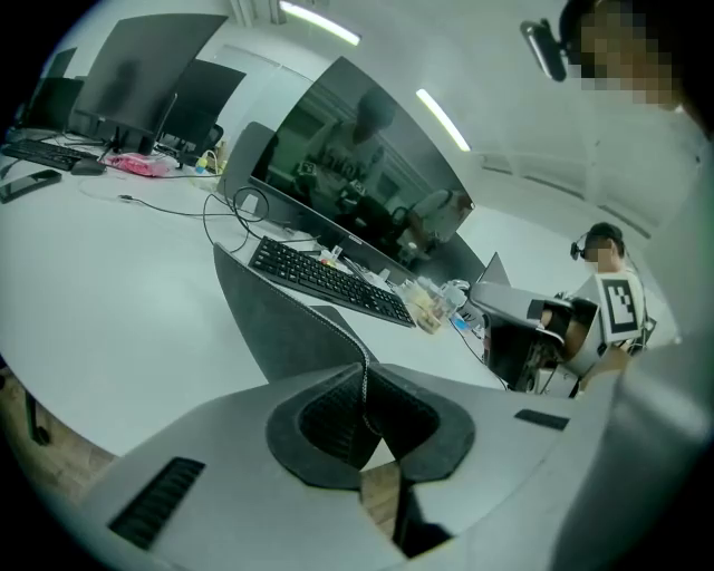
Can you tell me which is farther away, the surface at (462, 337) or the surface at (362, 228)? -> The surface at (462, 337).
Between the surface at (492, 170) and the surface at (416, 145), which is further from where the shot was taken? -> The surface at (492, 170).
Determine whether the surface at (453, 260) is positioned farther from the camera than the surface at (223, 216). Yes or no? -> Yes.
